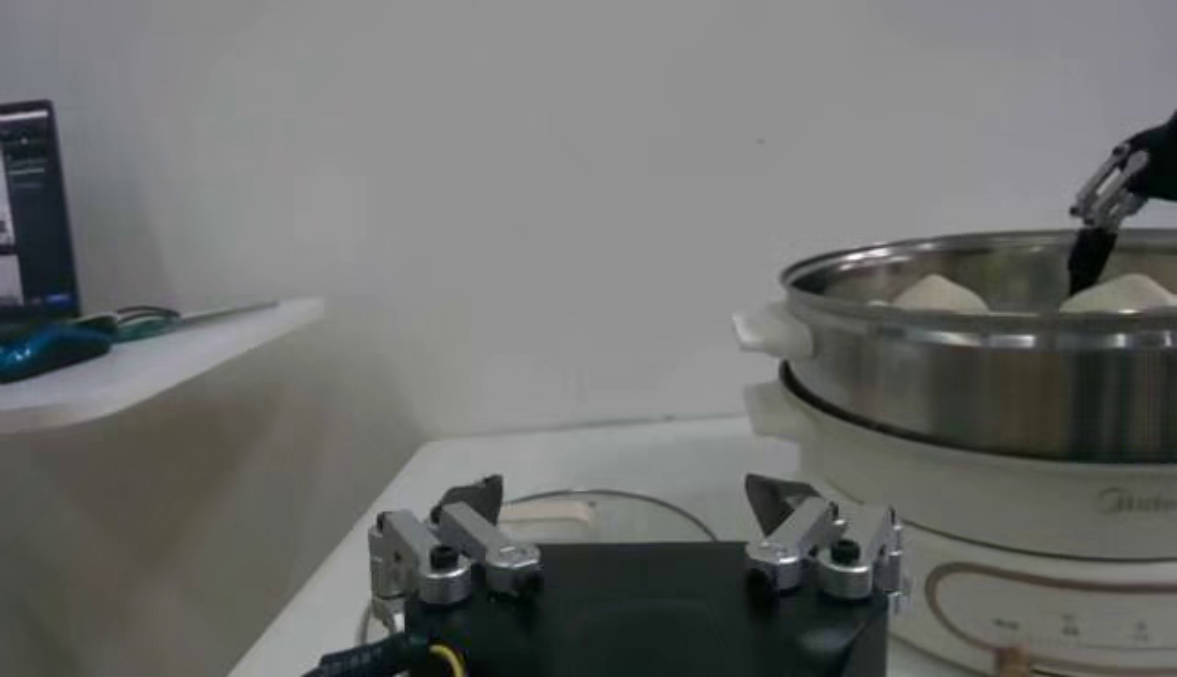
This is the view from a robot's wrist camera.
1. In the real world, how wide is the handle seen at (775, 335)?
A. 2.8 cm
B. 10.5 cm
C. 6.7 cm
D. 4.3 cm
D
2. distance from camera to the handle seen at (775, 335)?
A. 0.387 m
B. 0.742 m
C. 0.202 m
A
